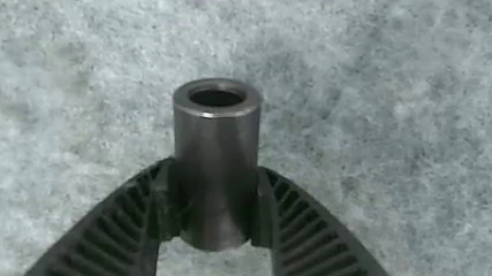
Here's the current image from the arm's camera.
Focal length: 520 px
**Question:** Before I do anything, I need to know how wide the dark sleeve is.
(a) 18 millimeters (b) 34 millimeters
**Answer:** (a) 18 millimeters

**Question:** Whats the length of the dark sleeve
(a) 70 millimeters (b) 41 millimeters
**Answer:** (b) 41 millimeters

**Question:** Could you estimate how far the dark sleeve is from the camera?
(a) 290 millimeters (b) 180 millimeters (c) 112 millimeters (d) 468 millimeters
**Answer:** (c) 112 millimeters

